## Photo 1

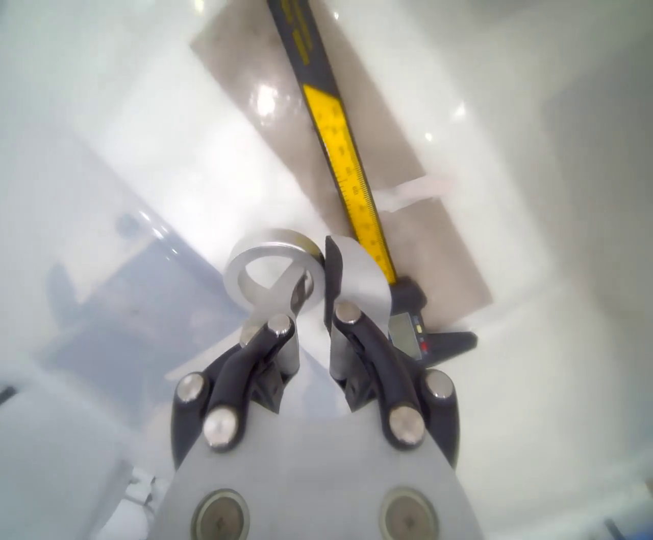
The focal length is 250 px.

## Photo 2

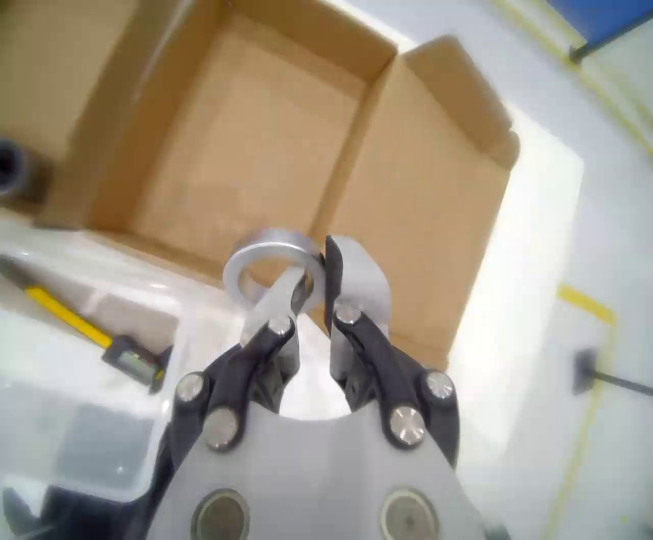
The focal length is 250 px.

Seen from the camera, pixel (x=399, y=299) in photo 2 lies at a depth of 32 cm.
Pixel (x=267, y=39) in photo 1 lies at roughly 11 cm from the camera.
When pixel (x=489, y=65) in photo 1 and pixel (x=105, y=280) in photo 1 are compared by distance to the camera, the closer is pixel (x=489, y=65) in photo 1.
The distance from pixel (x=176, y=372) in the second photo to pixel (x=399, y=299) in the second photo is 29 cm.
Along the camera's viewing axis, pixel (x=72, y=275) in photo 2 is 26 cm out.
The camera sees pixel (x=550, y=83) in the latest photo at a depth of 40 cm.
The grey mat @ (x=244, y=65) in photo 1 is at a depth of 11 cm.
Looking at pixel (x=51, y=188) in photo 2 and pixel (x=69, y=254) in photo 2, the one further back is pixel (x=69, y=254) in photo 2.
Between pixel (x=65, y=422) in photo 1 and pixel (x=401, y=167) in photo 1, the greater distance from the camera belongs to pixel (x=65, y=422) in photo 1.
